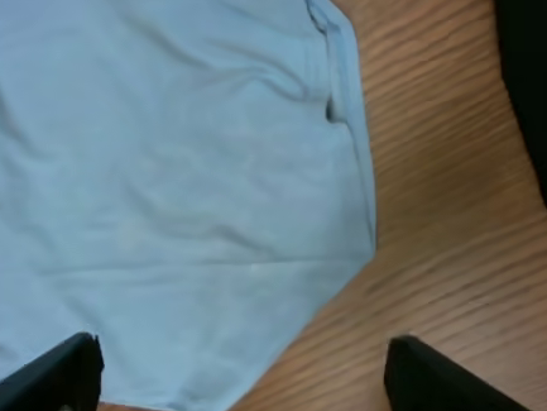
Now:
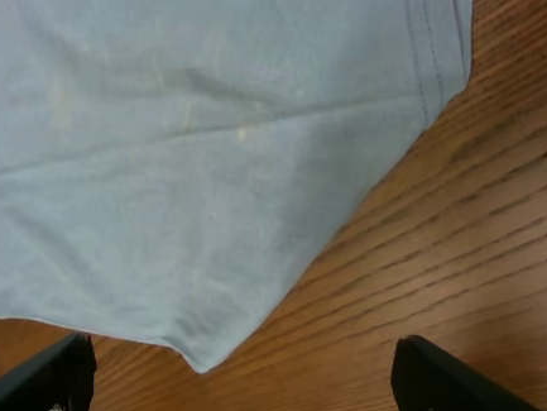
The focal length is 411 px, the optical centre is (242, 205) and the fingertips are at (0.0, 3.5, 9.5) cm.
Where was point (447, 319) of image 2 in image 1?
[366, 389]
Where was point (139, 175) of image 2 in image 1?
[177, 284]
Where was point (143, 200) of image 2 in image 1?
[177, 301]
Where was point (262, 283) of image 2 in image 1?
[253, 361]
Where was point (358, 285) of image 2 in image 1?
[312, 365]
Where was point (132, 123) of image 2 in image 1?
[180, 251]
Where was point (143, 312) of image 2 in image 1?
[156, 383]
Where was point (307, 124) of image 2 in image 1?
[293, 266]
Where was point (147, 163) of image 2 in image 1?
[184, 277]
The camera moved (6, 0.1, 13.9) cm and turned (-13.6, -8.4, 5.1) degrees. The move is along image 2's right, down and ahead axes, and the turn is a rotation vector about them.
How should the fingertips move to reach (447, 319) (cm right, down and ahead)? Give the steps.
Same point in image 1: (366, 389)
Lens distortion: small
Corrected for the turn = (366, 389) rotated by (13.6, 8.4, -5.1) degrees = (435, 274)
Shift in y = 274 − 319 = -45 px
Pixels from centre = 274 − 205 = 69 px
Depth = (focal length × move down − pixels from centre × move ahead) / shift = (411 × 0.1 − 69 × 13.9) / (-45) = (41.1 − 959.1) / (-45) = -918 / (-45) = 20.4 cm
Right of the camera = (x − centre x) × depth / focal length = (447 − 242) × 20.4 / 411 = 10.2 cm
Down from the camera = (y − centre y) × depth / focal length = (319 − 205) × 20.4 / 411 = 5.7 cm
From the fingertips = (right, down, depth) − fingertips = (10.2, 5.7, 20.4) − (0.0, 3.5, 9.5) = (10.2, 2.2, 10.9) cm
Between the fingers? no
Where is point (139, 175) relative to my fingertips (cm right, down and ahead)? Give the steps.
Same point in image 1: (177, 284)
Lens distortion: small
Corrected for the turn = (177, 284) rotated by (13.6, 8.4, -5.1) degrees = (241, 188)
Shift in x = 241 − 139 = 102 px
Pixels from centre = 241 − 242 = -1 px
Depth = (focal length × move right − pixels from centre × move ahead) / shift = (411 × 6 − (-1) × 13.9) / 102 = (2466 − (-13.9)) / 102 = 2479.9 / 102 = 24.3 cm
Right of the camera = (x − centre x) × depth / focal length = (139 − 242) × 24.3 / 411 = -6.1 cm
Down from the camera = (y − centre y) × depth / focal length = (175 − 205) × 24.3 / 411 = -1.8 cm
From the fingertips = (right, down, depth) − fingertips = (-6.1, -1.8, 24.3) − (0.0, 3.5, 9.5) = (-6.1, -5.3, 14.8) cm
Between the fingers? no
